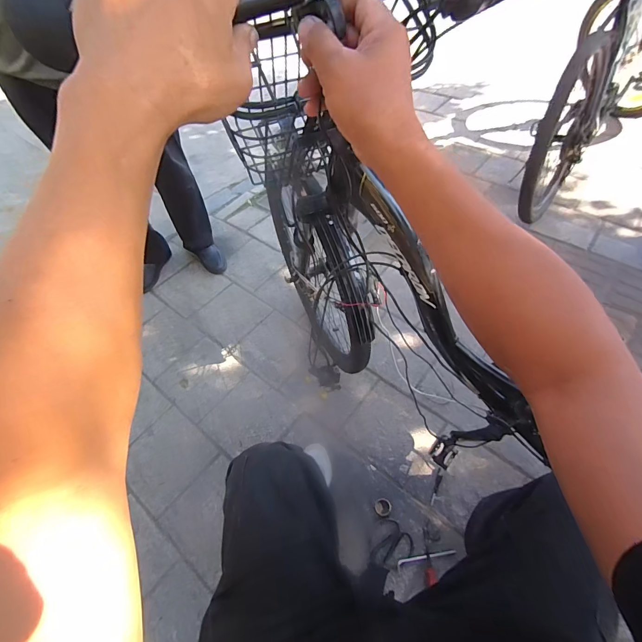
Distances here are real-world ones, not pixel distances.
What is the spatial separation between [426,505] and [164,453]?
77.3cm

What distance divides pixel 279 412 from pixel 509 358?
0.91 m

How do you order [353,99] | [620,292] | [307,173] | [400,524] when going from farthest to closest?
[620,292], [400,524], [307,173], [353,99]

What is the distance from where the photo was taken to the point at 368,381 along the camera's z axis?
114.3 cm

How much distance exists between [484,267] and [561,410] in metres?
0.12

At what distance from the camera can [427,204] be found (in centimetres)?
28.6

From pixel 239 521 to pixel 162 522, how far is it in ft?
2.02

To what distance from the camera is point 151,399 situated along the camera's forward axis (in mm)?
1117

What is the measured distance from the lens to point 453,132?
1.89 meters

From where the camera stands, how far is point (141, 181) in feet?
0.68

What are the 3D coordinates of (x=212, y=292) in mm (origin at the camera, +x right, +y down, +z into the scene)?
(-420, -110, 1354)

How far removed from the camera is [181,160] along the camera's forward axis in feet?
3.63

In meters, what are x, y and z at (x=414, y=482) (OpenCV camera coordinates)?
(0.271, 0.464, 1.011)

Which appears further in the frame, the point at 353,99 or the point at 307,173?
the point at 307,173

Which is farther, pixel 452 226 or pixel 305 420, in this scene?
pixel 305 420

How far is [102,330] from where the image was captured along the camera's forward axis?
197 mm

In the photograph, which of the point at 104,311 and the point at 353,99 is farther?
the point at 353,99

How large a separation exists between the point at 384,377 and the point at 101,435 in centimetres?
101.3

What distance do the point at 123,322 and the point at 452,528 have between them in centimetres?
105.4

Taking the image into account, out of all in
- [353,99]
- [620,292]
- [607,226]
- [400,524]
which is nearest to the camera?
[353,99]

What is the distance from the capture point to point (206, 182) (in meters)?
1.72

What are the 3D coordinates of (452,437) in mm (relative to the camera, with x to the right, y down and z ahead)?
(352, 312, 941)

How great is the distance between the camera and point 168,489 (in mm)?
1001
